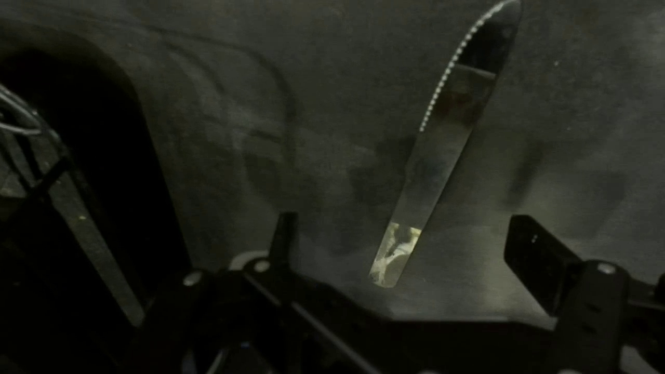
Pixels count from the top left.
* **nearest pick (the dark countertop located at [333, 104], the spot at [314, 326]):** the spot at [314, 326]
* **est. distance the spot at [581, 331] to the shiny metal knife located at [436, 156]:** 8.6 cm
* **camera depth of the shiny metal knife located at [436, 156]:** 15.6 cm
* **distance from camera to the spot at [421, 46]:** 12.8 cm
